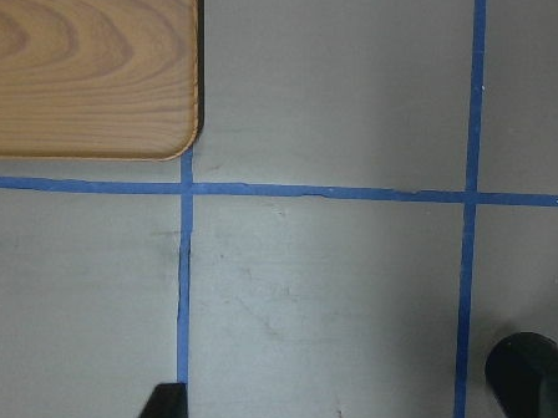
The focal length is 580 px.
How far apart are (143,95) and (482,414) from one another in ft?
1.314

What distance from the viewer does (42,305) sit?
20.56 inches

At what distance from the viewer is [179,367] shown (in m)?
0.517

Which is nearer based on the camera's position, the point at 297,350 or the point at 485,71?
the point at 485,71

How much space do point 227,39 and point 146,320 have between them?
0.252 metres

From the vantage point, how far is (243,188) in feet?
1.624

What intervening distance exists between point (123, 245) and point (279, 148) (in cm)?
15.9

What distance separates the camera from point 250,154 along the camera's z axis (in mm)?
492

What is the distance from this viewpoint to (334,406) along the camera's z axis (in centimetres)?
50.8

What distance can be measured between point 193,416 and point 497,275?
29.1cm

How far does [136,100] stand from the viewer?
0.493 metres

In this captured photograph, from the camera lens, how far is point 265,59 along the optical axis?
0.482m

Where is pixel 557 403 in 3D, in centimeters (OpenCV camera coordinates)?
(6.6, 4.6, 13.4)

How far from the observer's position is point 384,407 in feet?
1.654

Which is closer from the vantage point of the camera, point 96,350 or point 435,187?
point 435,187

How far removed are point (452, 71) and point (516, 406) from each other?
268mm

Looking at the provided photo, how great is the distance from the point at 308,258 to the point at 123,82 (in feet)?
0.709

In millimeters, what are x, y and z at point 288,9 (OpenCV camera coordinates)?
(8, -167, 476)

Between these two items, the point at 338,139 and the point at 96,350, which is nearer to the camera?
the point at 338,139

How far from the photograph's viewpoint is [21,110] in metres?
0.504

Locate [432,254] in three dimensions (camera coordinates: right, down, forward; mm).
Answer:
(131, 39, 486)
